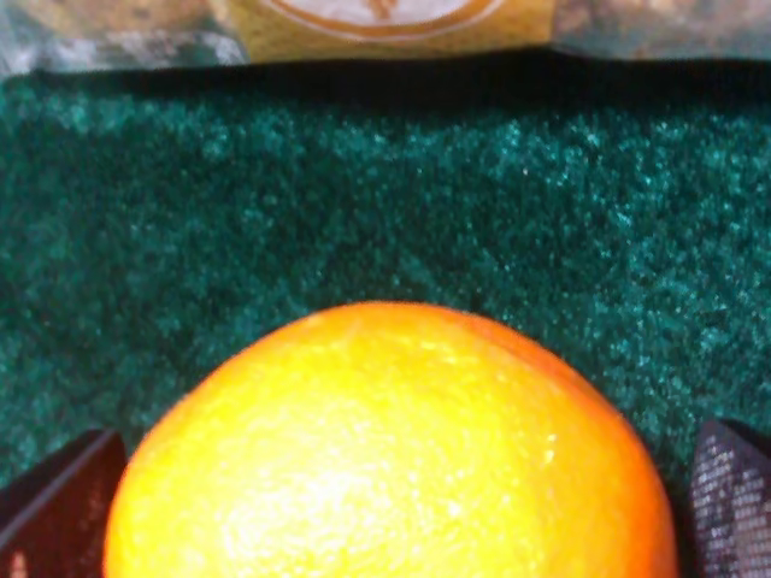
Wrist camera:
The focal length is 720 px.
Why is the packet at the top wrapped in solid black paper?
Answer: It isn't in black paper; the packet has clear wrapping with a golden-yellow label.
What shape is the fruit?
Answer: Round, slightly flattened
In the gripper frame, what is the left/right and up/down move toward the orange at (x=393, y=444)?
Answer: left: 0.4 cm and up: 2.9 cm
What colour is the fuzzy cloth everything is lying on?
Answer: The cloth is dark green with a slight teal tint.
